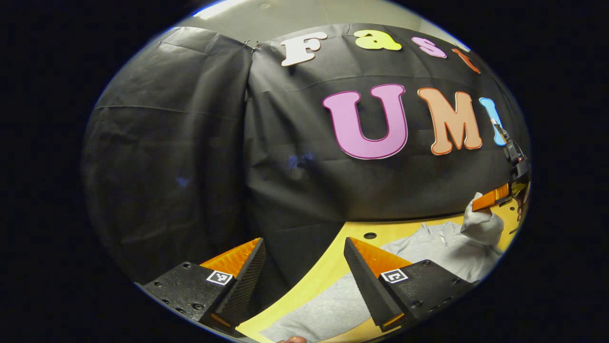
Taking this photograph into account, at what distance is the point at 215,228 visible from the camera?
42.5cm

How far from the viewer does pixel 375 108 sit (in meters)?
0.504

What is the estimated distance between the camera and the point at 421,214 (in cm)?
49.7

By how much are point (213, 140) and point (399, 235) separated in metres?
0.797

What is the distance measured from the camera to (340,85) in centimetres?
53.3

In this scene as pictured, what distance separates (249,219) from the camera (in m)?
0.647

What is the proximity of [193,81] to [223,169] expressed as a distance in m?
0.416

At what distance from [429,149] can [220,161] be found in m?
0.802

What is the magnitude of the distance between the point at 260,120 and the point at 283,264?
0.852m

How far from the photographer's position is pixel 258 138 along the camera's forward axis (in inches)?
25.34

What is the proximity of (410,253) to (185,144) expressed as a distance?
82.5 cm

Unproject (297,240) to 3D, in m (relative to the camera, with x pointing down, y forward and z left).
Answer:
(0.371, 0.675, 0.033)

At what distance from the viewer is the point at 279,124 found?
63.4cm

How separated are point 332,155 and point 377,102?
0.318 m

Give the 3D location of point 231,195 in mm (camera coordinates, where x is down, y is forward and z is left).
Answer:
(94, 534, 281)

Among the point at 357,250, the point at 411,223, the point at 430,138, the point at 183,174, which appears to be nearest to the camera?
the point at 357,250

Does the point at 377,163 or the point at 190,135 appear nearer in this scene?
the point at 190,135

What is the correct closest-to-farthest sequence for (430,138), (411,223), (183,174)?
1. (183,174)
2. (430,138)
3. (411,223)

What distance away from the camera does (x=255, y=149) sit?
64.3 cm

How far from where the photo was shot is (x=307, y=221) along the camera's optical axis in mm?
671

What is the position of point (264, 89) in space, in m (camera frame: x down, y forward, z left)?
(-0.460, 0.612, 0.191)

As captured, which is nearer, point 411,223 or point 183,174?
point 183,174

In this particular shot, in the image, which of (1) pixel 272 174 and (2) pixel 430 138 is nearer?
(2) pixel 430 138
